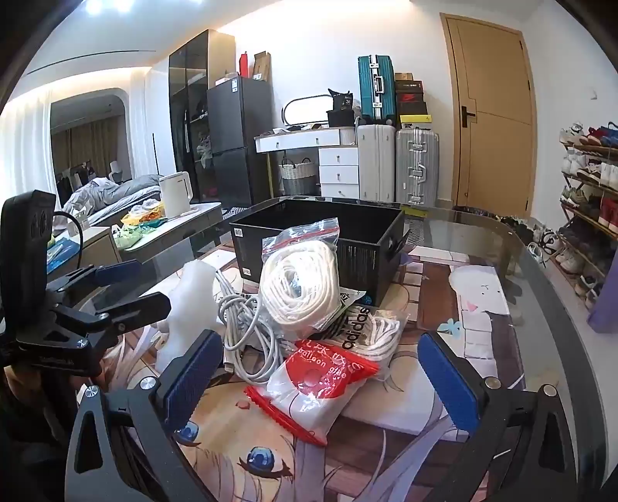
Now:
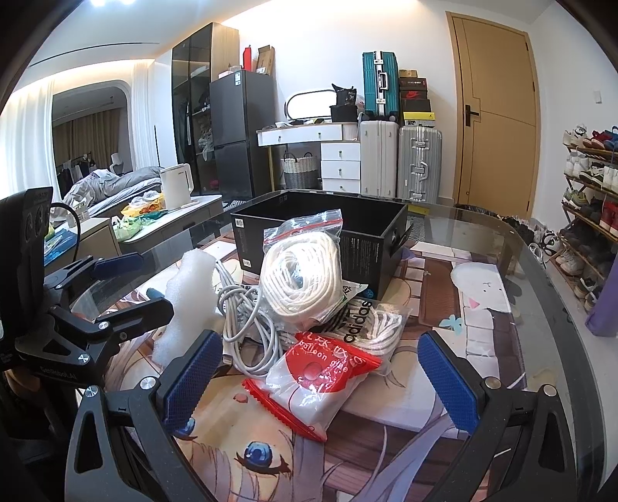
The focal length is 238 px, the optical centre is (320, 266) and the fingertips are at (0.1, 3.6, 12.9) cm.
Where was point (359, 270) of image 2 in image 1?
[356, 277]
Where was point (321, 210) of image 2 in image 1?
[318, 219]
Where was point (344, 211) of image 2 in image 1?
[341, 220]
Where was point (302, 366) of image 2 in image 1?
[301, 373]
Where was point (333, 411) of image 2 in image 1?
[333, 416]
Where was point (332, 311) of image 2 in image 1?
[331, 318]
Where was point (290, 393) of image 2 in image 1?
[291, 399]
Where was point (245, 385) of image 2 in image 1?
[246, 392]
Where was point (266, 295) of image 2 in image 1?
[266, 304]
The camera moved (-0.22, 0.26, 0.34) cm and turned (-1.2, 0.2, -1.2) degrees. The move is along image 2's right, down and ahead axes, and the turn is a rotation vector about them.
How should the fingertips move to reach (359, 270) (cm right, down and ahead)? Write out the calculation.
In image 1: (356, 277)
Lens distortion: small
Without the rotation = (356, 277) rotated by (1.2, -0.2, 1.2) degrees = (355, 273)
Shift in x = 355 - 359 = -4 px, too small to triangulate
Depth: about 20.3 cm
Right of the camera = (x - centre x) * depth / focal length = (359 - 320) * 20.3 / 238 = 3.3 cm
Down from the camera = (y - centre y) * depth / focal length = (270 - 266) * 20.3 / 238 = 0.3 cm
Offset = (right, down, depth) - fingertips = (3.3, 0.3, 20.3) - (0.1, 3.6, 12.9) = (3.2, -3.3, 7.4) cm
Is that point where the fingertips would close? no
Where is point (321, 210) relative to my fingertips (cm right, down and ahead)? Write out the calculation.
In image 1: (318, 219)
Lens distortion: small
Without the rotation = (318, 219) rotated by (1.2, -0.2, 1.2) degrees = (318, 214)
Shift in y = 214 - 210 = 4 px, too small to triangulate
Depth: about 32.0 cm
Right of the camera: about 0.1 cm
Down from the camera: about -7.7 cm
Offset = (right, down, depth) - fingertips = (0.1, -7.7, 32.0) - (0.1, 3.6, 12.9) = (0.0, -11.3, 19.1) cm
Is that point where the fingertips would close? no
